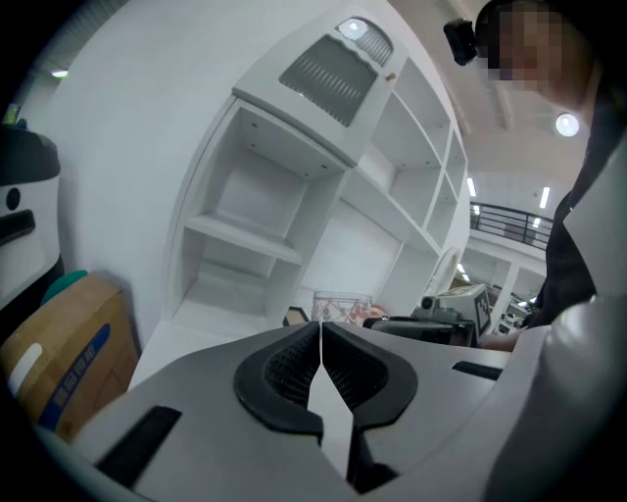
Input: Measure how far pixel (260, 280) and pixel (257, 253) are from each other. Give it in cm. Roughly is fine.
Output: 11
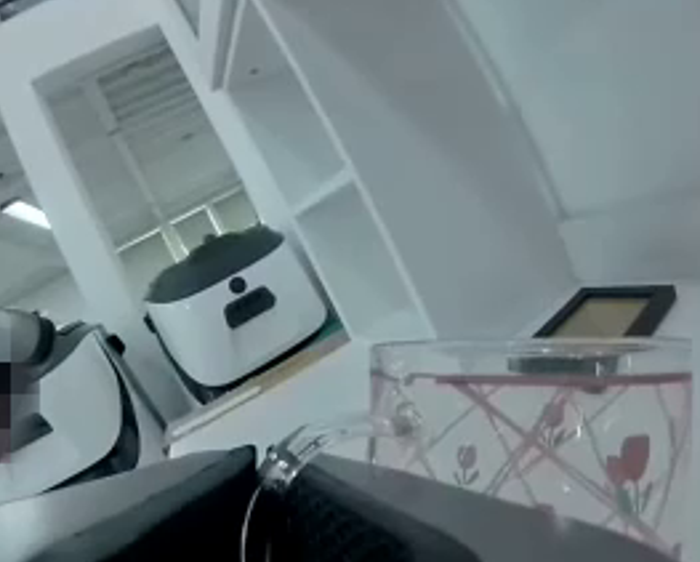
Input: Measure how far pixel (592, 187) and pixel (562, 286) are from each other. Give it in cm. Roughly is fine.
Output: 13
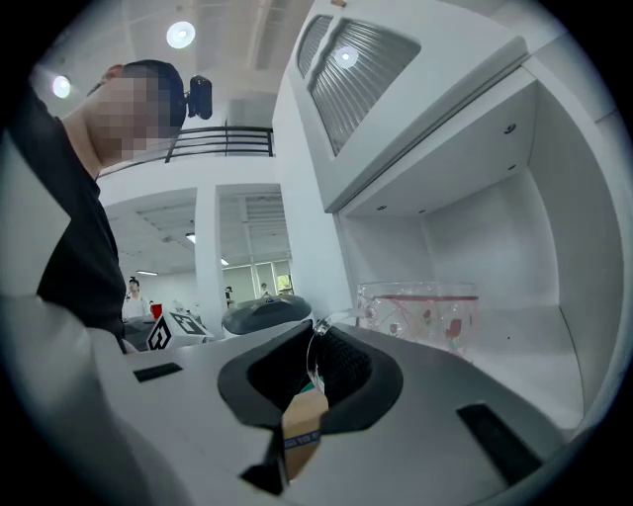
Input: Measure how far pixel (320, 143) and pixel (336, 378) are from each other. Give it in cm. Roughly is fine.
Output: 30
